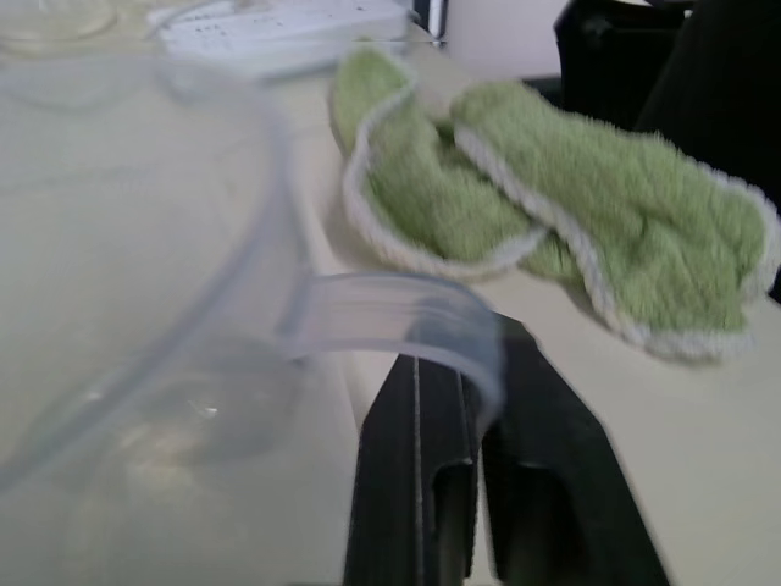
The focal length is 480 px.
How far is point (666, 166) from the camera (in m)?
0.19
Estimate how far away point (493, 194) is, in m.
0.21
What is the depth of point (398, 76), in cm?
30.4
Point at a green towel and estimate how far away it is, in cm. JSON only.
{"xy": [481, 192], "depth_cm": 20.5}
